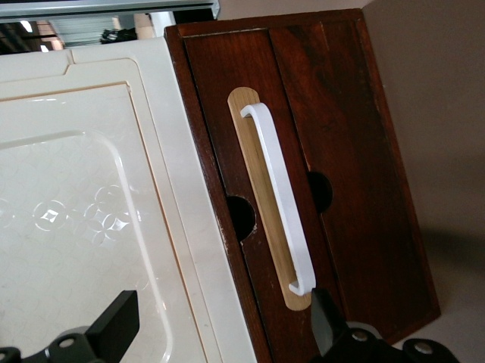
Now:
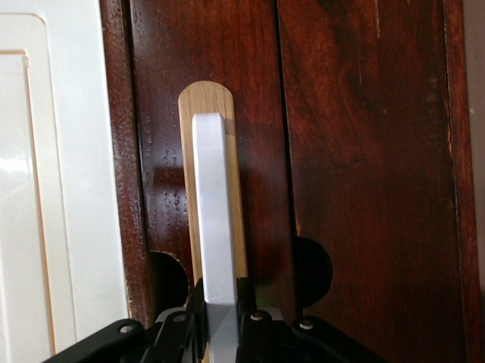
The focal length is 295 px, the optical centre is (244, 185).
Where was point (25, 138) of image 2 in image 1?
[136, 137]
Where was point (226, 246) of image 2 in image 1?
[283, 173]
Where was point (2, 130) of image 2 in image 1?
[120, 134]
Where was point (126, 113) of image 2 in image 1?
[198, 112]
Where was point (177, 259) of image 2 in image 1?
[245, 198]
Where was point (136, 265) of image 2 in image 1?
[220, 206]
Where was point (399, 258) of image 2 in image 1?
[365, 174]
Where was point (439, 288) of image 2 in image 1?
[388, 188]
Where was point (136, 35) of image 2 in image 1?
[194, 64]
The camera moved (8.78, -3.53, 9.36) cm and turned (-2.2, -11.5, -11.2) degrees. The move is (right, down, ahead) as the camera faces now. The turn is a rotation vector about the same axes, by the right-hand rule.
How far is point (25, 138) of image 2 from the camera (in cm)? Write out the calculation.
Same point in image 1: (136, 137)
Lens distortion: small
Without the rotation = (136, 137) rotated by (2.2, 11.5, 11.2) degrees = (210, 114)
Parallax in x = 210 - 25 = 185 px
Pixels from centre = 210 - 244 = -34 px
Depth = (focal length * move right - pixels from centre * move ahead) / parallax = (295 * 8.78 - (-34) * 9.36) / 185 = (2590.1 - (-318.24)) / 185 = 2908.34 / 185 = 15.7 cm
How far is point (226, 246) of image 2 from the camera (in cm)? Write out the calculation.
Same point in image 1: (283, 173)
Lens distortion: small
Without the rotation = (283, 173) rotated by (2.2, 11.5, 11.2) degrees = (348, 175)
Parallax in x = 348 - 226 = 122 px
Pixels from centre = 348 - 244 = 104 px
Depth = (focal length * move right - pixels from centre * move ahead) / parallax = (295 * 8.78 - 104 * 9.36) / 122 = (2590.1 - 973.44) / 122 = 1616.66 / 122 = 13.3 cm
